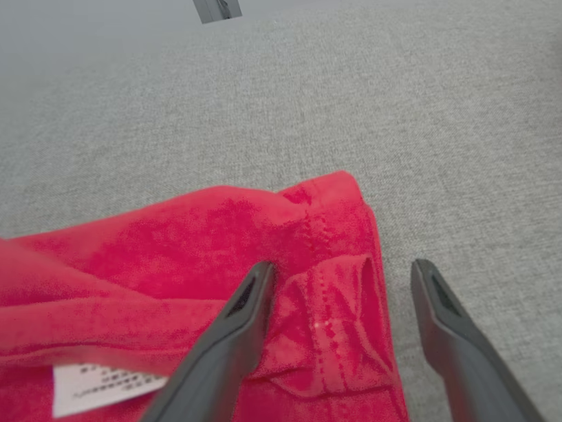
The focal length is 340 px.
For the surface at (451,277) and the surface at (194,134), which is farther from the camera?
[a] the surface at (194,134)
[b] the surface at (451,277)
a
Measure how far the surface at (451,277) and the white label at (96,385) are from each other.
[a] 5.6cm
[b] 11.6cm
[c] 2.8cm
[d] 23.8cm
b
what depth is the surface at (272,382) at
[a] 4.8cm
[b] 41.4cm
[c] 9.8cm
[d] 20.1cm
c
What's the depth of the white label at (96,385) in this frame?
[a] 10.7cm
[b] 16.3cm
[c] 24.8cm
a
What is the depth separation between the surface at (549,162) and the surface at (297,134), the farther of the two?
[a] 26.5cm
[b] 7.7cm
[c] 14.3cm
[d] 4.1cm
d
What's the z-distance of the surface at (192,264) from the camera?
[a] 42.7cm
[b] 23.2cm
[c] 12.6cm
c
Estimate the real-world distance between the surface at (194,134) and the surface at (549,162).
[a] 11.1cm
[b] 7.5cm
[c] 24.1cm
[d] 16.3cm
d
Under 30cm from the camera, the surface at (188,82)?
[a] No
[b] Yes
b
